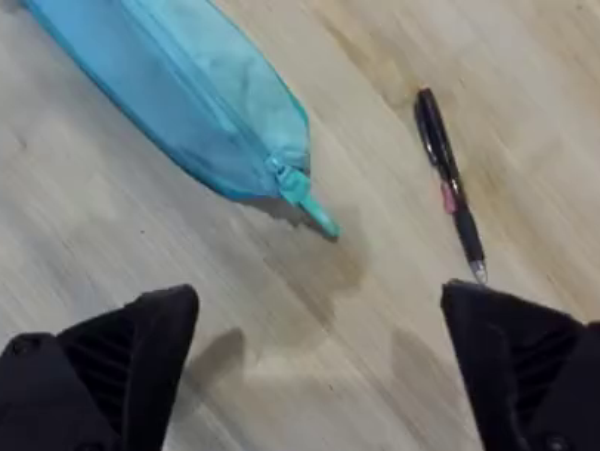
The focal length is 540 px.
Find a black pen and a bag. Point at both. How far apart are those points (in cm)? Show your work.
Black pen: pixel (430, 120), depth ≈ 37.8 cm
Bag: pixel (167, 56), depth ≈ 27.8 cm
Gap across the image ≈ 15.6 cm
Depth gap = 37.8 - 27.8 = 10.0 cm
Straight-line distance = √(gap across the image² + depth gap²) = √(15.6² + 10.0²) = 18.5 cm
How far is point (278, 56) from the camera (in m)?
0.378
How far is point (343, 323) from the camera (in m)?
0.360
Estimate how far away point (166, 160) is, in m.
0.357
